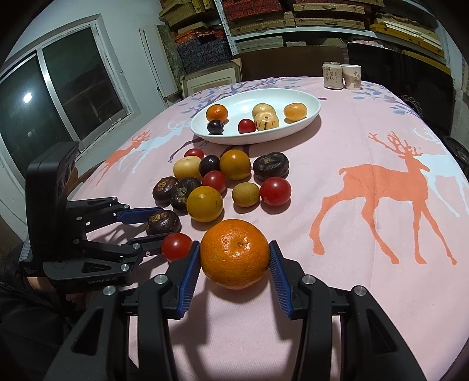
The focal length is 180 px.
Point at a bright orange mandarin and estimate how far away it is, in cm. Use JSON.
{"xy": [235, 257], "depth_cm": 10.3}
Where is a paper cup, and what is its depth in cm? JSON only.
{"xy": [352, 72], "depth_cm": 36.0}
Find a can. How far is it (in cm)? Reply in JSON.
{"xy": [331, 69], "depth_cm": 38.3}
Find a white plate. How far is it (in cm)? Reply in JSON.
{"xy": [240, 105], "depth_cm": 40.1}
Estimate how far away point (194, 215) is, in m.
0.18
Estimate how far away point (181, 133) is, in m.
0.40
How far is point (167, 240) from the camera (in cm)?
15.4
